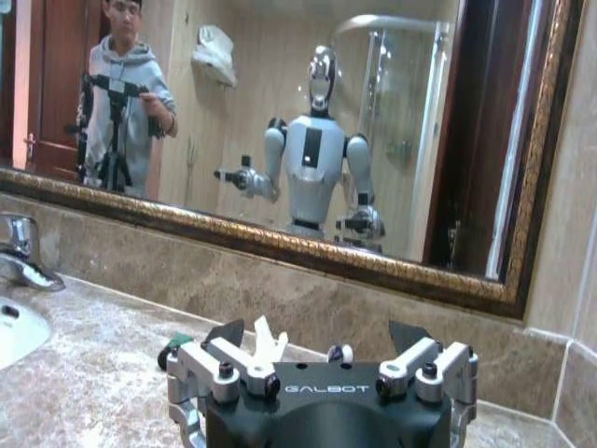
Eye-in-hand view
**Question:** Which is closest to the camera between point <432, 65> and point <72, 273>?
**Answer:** point <72, 273>

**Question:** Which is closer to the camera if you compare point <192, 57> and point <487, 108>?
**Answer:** point <487, 108>

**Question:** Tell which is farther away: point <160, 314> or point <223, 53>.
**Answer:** point <223, 53>

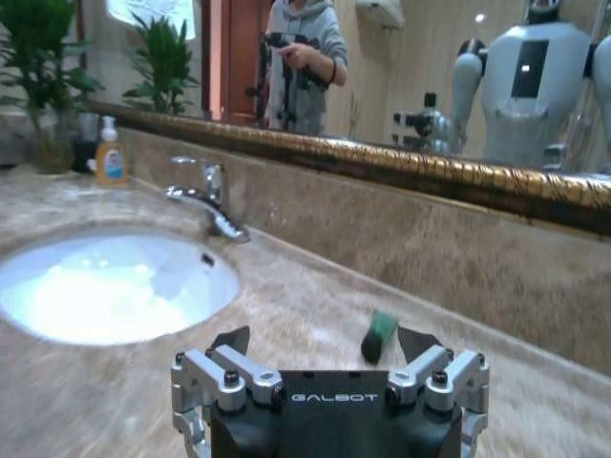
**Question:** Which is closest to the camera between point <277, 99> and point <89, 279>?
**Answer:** point <89, 279>

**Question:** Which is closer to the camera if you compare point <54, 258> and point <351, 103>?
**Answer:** point <54, 258>

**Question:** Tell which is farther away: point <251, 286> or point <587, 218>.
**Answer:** point <251, 286>

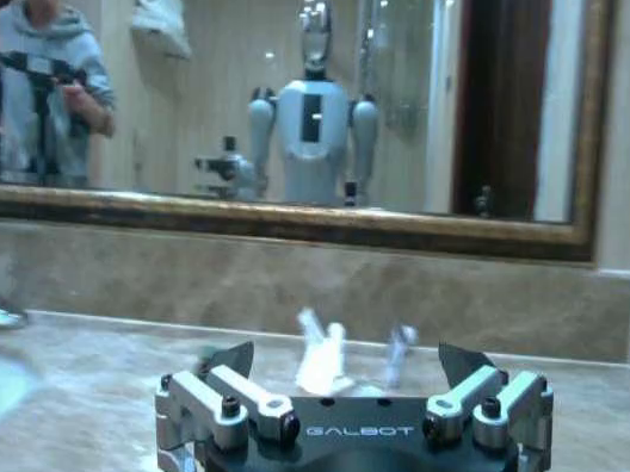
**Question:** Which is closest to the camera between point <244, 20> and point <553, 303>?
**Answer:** point <553, 303>

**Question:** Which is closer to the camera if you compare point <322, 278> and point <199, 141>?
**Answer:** point <322, 278>

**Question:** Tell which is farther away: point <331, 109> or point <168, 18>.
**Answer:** point <168, 18>

